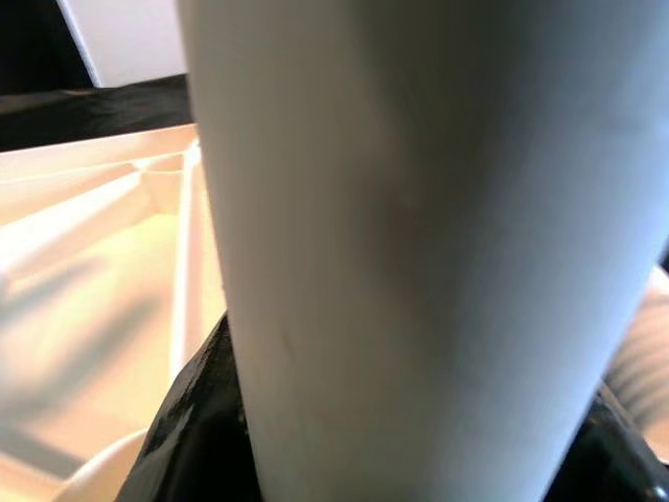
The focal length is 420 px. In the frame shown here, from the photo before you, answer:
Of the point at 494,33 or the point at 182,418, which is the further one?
the point at 182,418

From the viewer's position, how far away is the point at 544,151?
4.4 cm

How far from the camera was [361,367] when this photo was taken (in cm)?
5.4

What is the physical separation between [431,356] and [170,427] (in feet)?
0.127

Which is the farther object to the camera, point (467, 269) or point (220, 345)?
point (220, 345)

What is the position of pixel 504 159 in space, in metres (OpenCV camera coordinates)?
(0.018, -0.009, 0.044)

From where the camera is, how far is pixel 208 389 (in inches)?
2.48

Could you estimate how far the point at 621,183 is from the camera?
47 mm

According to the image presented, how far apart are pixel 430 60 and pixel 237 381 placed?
0.051 metres

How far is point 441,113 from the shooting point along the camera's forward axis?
43 millimetres

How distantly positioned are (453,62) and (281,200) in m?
0.024

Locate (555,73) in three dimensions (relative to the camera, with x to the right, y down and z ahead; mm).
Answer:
(22, -17, 42)

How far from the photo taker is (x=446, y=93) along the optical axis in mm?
42

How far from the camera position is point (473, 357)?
0.171ft

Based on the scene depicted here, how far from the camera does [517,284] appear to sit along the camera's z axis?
4.9 cm

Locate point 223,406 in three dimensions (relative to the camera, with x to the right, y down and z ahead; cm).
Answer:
(-1.6, 2.3, 6.1)

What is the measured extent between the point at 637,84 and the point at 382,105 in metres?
0.026

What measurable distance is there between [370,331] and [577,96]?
0.112 feet

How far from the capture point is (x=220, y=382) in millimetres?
64
